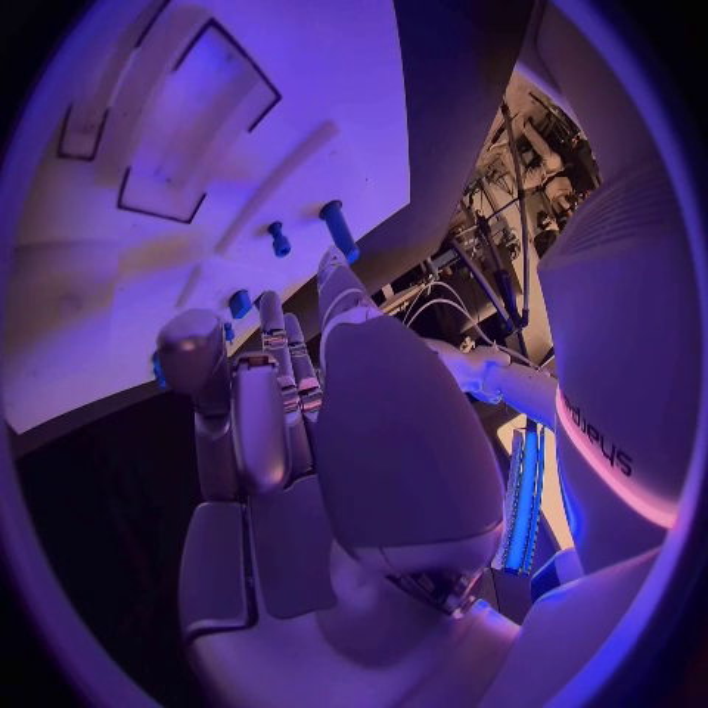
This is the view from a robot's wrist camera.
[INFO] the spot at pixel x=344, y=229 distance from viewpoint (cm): 14.8
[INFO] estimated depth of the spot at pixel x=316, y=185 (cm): 12.5
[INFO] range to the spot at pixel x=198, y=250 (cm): 11.1
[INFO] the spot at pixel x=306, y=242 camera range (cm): 18.6
